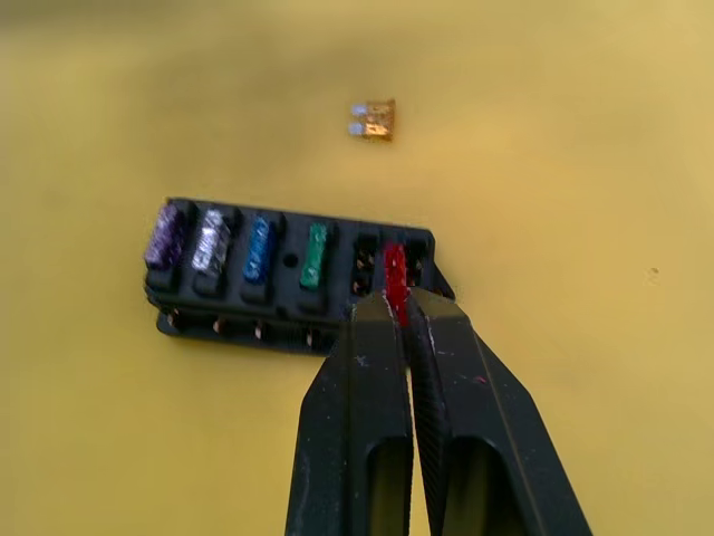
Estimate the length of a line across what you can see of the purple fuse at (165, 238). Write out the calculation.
Real size: about 1.0 cm
Edge pixels: (151, 233), (182, 244)
Size in pixels = sqrt((182 - 151)^2 + (244 - 233)^2) = 33 px
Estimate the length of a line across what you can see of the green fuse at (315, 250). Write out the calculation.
Real size: about 2.1 cm
Edge pixels: (309, 288), (320, 223)
Size in pixels = sqrt((320 - 309)^2 + (288 - 223)^2) = 66 px
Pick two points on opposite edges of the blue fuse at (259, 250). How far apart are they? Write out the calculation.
Real size: about 2.0 cm
Edge pixels: (253, 282), (266, 221)
Size in pixels = sqrt((266 - 253)^2 + (282 - 221)^2) = 62 px
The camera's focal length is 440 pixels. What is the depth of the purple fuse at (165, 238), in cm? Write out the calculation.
Depth = focal length * real size / size in pixels = 440 * 1.0 / 33 = 13.3 cm
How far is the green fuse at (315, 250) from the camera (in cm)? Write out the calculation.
Depth = focal length * real size / size in pixels = 440 * 2.1 / 66 = 14.0 cm
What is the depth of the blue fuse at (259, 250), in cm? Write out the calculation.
Depth = focal length * real size / size in pixels = 440 * 2.0 / 62 = 14.2 cm
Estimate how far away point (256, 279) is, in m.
0.132
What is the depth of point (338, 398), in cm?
6.5
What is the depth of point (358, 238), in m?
0.141
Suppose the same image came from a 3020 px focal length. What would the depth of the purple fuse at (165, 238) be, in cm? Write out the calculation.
Depth = focal length * real size / size in pixels = 3020 * 1.0 / 33 = 91.5 cm
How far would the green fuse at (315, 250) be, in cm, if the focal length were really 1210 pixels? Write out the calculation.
Depth = focal length * real size / size in pixels = 1210 * 2.1 / 66 = 38.5 cm
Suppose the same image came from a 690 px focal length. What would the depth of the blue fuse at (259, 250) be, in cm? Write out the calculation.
Depth = focal length * real size / size in pixels = 690 * 2.0 / 62 = 22.3 cm
